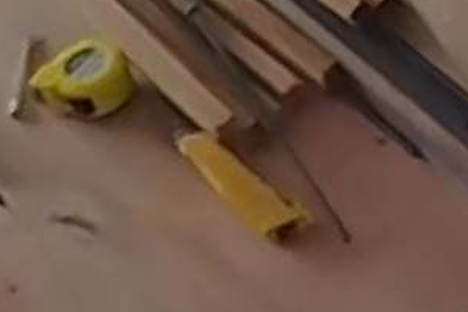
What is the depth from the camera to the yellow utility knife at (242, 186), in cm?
98.3
